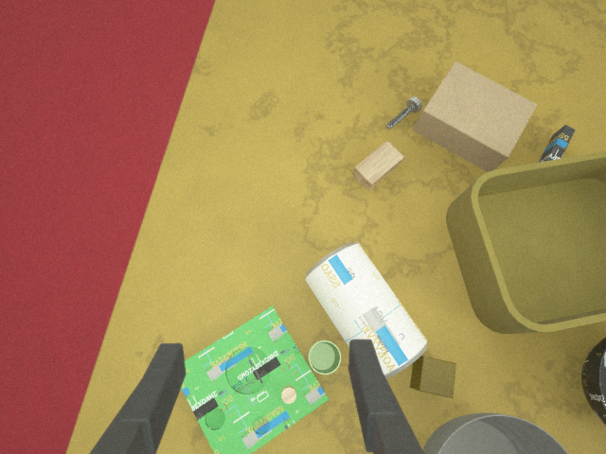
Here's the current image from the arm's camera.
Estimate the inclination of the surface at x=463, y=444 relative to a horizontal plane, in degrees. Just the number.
0

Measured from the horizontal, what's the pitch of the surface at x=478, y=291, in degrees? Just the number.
90

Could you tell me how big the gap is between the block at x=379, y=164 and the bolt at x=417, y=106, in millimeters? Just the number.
21

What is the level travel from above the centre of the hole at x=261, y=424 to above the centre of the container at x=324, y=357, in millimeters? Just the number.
86

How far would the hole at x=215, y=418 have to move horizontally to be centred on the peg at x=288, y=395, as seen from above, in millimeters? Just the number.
75

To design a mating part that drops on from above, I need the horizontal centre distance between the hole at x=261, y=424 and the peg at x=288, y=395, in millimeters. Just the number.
39

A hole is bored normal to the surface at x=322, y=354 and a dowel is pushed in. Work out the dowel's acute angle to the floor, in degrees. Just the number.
90

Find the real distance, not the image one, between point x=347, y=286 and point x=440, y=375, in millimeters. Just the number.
125

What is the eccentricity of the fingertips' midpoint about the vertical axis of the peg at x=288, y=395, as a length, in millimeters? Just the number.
40

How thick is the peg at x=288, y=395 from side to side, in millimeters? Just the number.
14

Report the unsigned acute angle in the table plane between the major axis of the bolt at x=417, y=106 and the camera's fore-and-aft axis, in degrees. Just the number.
42

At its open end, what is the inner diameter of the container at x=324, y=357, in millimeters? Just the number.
28

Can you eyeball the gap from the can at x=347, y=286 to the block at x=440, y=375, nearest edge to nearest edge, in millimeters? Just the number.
6

